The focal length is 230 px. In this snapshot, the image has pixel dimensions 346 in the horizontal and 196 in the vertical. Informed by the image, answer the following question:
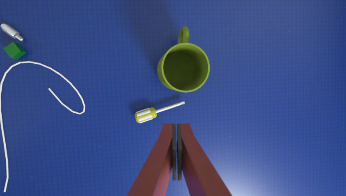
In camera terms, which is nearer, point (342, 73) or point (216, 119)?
point (216, 119)

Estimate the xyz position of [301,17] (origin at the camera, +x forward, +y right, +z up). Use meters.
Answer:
(0.518, 0.288, 0.181)

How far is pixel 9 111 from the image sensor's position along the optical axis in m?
0.45

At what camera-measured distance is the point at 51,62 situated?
0.45m

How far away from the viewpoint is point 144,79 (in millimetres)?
480

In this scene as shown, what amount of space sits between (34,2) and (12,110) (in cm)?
21.2

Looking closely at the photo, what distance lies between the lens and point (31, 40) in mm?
444

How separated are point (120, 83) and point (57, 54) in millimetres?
132

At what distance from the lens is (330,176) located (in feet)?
1.83

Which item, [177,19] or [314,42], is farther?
[314,42]

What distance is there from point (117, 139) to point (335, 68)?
521mm

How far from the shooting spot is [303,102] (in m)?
0.53

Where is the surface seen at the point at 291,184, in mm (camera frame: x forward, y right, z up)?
(546, 279, -204)

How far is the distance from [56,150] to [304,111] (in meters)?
0.55

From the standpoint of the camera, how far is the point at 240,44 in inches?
19.80

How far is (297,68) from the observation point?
52.5cm

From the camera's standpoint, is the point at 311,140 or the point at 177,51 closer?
the point at 177,51

